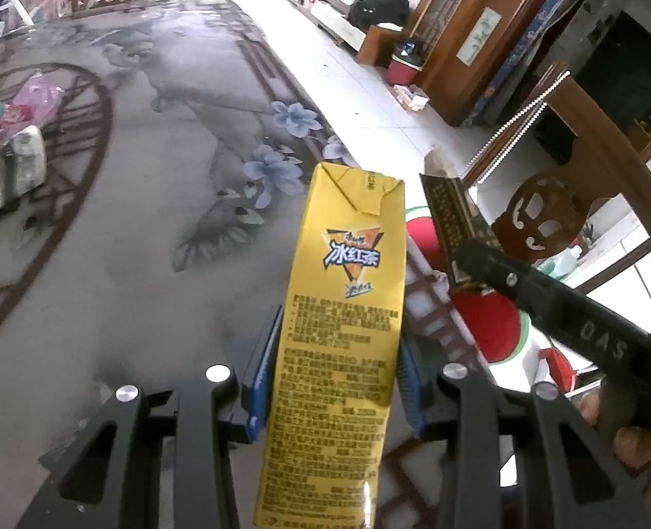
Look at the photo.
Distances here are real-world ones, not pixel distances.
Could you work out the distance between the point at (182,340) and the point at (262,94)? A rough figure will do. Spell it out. Eleven inches
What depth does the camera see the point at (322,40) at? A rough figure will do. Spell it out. Ninety inches
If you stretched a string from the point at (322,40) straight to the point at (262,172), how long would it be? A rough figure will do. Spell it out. One hundred nine inches
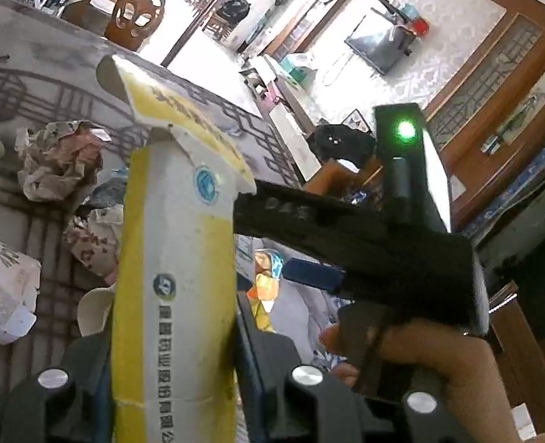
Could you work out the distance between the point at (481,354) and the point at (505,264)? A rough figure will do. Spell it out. One hundred fifty-six inches
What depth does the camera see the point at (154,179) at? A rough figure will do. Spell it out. Four inches
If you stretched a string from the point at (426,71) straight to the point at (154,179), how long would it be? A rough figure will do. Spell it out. One hundred thirty inches
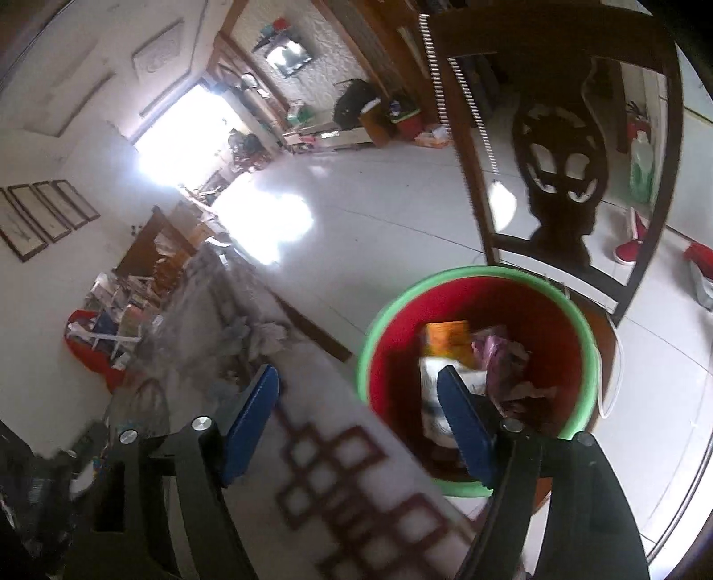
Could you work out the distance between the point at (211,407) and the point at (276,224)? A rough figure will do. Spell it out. Ninety-four inches
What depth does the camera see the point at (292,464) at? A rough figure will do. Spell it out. Eight inches
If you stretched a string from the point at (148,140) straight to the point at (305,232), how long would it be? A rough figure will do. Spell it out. One hundred sixty-four inches
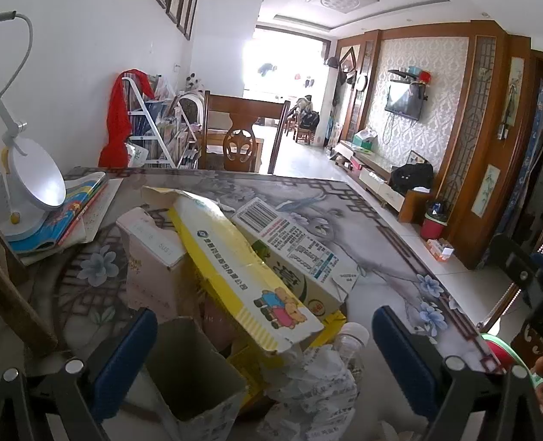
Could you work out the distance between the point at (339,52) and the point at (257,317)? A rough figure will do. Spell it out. Two hundred thirty-three inches
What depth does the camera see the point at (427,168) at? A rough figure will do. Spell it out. Ninety-nine inches
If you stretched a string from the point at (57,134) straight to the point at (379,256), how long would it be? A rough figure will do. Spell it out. Thirty-six inches
